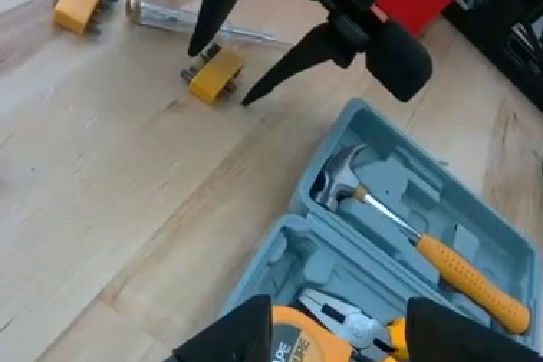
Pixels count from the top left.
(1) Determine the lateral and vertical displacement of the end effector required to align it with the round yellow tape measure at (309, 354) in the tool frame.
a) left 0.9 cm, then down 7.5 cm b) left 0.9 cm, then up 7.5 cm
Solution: a) left 0.9 cm, then down 7.5 cm
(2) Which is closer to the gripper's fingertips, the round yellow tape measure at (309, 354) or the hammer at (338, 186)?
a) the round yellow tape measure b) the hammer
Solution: a) the round yellow tape measure
